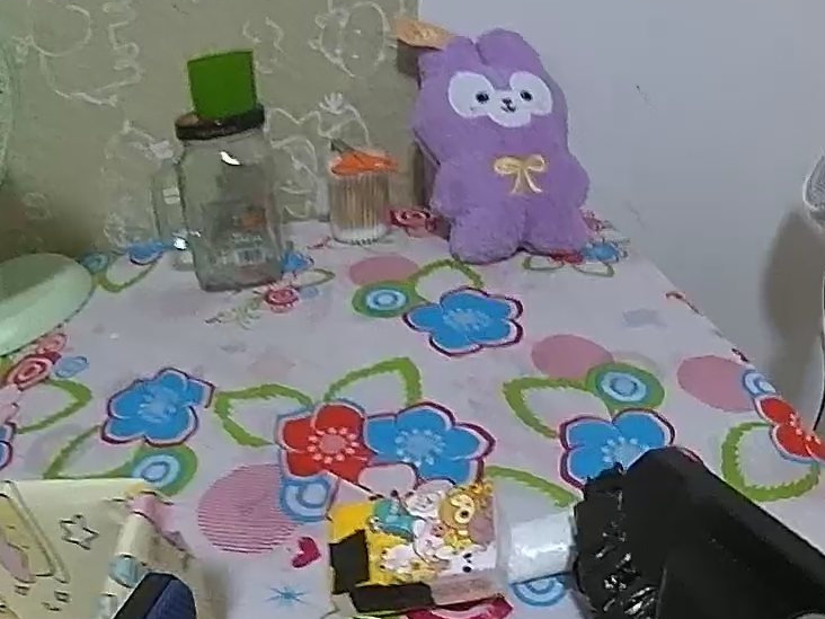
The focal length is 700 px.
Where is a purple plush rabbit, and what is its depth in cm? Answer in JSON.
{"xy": [507, 148], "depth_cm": 53.6}
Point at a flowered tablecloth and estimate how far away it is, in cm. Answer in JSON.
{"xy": [321, 328], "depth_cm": 48.2}
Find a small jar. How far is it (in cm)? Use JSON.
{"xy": [361, 187], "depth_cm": 57.0}
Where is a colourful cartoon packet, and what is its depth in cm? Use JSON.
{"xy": [423, 542], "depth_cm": 28.0}
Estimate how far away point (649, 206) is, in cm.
73.2
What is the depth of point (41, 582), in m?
0.227
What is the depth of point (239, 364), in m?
0.448
